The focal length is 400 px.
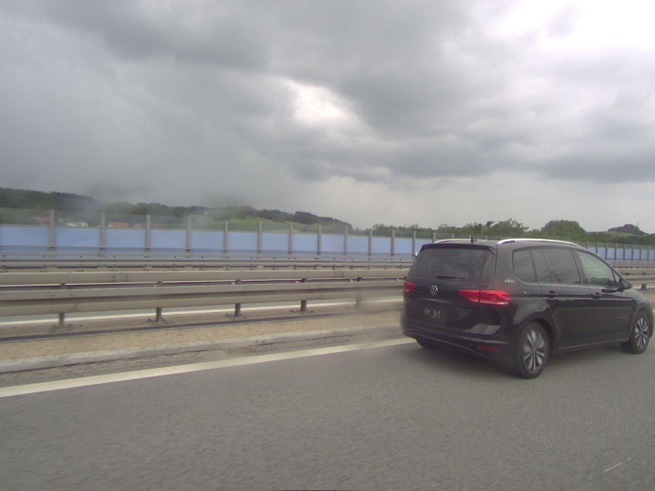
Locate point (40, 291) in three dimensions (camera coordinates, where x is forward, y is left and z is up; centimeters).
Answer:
(522, 380, -58)

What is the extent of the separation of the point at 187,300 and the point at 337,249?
20.1 metres

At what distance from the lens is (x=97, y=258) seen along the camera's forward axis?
17502 millimetres

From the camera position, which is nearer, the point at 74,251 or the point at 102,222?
the point at 74,251

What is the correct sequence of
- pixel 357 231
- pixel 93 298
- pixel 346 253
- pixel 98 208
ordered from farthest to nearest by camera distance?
pixel 357 231 → pixel 346 253 → pixel 98 208 → pixel 93 298

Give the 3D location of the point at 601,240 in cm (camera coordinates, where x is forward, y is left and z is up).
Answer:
(4443, -2957, 49)

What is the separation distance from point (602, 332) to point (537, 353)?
3.70 metres

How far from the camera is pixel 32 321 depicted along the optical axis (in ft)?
19.7

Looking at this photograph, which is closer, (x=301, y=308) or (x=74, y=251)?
(x=301, y=308)

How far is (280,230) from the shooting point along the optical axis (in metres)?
23.9

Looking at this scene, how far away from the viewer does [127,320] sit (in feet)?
20.4

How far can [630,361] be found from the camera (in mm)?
5621

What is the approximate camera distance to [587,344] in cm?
659

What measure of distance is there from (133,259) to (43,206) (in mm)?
4448

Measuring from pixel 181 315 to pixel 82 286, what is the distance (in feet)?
5.06

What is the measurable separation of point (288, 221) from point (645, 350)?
19393 mm

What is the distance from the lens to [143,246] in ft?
65.2

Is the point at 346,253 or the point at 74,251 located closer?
the point at 74,251

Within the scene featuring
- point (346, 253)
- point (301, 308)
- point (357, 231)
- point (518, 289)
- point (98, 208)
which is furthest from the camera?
point (357, 231)

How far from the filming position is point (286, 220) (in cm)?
2400

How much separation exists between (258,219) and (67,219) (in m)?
9.30

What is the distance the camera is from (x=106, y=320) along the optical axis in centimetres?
612

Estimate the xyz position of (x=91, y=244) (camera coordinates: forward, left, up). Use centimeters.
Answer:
(1867, 1113, 6)
